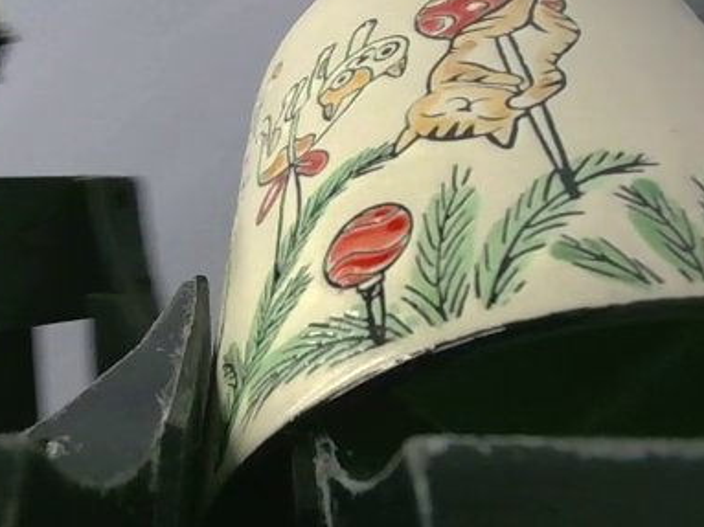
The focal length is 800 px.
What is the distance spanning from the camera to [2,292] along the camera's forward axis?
0.801ft

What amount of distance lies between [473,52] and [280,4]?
2.435 ft

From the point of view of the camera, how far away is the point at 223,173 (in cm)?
84.2

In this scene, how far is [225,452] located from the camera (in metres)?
0.09

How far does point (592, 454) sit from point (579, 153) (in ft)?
0.20

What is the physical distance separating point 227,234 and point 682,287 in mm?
805

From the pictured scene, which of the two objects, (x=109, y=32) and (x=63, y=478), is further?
(x=109, y=32)

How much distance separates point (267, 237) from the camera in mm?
109

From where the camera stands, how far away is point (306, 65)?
0.13 metres

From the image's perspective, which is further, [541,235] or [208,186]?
[208,186]

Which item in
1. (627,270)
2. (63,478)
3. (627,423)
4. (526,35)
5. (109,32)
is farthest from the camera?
(109,32)

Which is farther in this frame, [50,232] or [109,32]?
[109,32]

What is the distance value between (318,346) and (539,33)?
5.6cm

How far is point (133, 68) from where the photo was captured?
770 mm

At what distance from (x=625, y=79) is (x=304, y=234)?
4.4 centimetres

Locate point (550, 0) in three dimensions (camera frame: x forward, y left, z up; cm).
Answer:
(11.9, -2.9, 3.9)

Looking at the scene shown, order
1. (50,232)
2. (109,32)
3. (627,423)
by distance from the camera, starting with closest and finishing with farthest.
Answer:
1. (627,423)
2. (50,232)
3. (109,32)

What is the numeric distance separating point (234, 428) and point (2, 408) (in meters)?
0.19

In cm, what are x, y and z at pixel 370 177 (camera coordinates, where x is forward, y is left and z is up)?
(10.1, -0.2, 1.1)

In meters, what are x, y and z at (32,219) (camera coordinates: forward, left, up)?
(0.253, 0.106, 0.014)

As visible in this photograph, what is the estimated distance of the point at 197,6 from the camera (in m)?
0.78

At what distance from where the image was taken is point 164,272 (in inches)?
33.55

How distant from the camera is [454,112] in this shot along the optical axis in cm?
10.3
